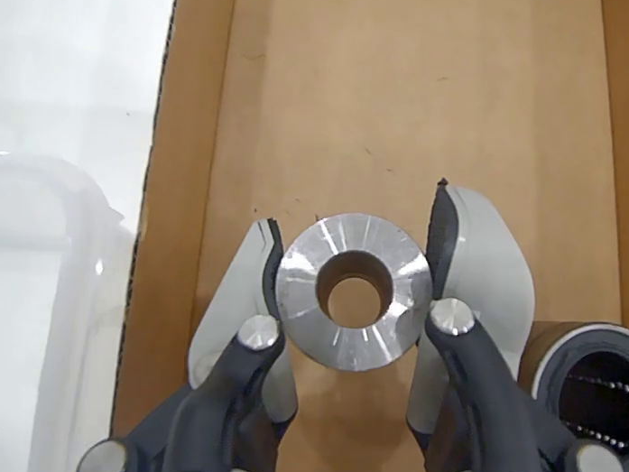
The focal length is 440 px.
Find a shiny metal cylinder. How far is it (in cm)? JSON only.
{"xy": [339, 247], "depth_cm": 11.8}
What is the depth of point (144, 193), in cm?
13.1
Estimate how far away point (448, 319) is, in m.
0.089
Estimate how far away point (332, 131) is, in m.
0.210
